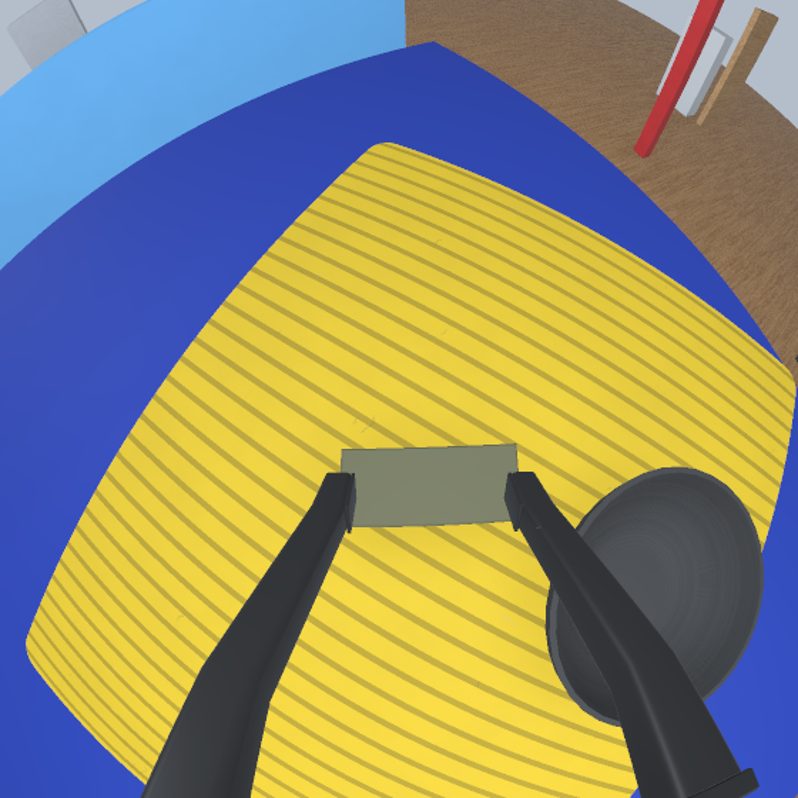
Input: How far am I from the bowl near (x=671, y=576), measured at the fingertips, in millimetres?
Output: 171 mm
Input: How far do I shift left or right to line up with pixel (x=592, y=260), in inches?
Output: 4.9 in right
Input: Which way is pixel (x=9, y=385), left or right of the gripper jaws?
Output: left
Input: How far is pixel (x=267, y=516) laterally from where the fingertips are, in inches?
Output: 3.4 in left
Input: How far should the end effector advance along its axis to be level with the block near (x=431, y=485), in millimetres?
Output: 28 mm
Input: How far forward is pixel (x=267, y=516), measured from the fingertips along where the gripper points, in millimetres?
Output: 46 mm
